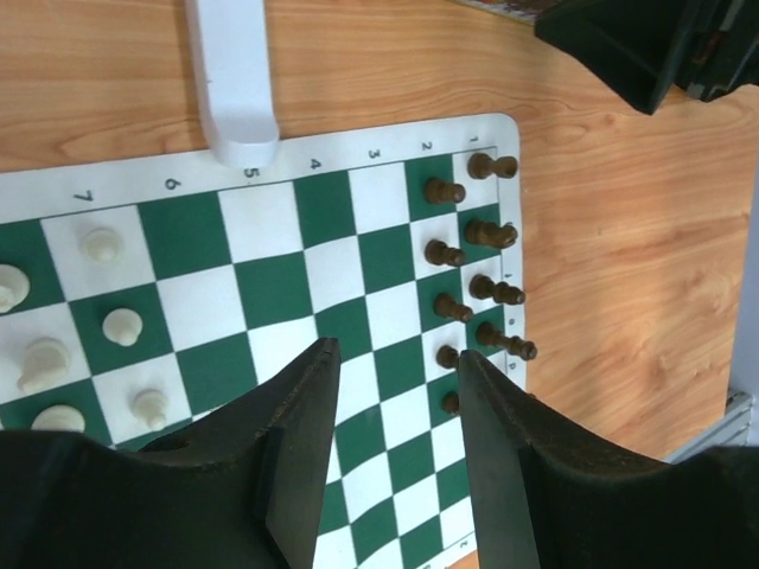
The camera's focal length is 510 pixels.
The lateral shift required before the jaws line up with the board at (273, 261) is 0.07 m left.
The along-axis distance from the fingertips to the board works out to 0.10 m.
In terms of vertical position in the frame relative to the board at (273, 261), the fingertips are further down.
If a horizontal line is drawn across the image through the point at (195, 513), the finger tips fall above it.
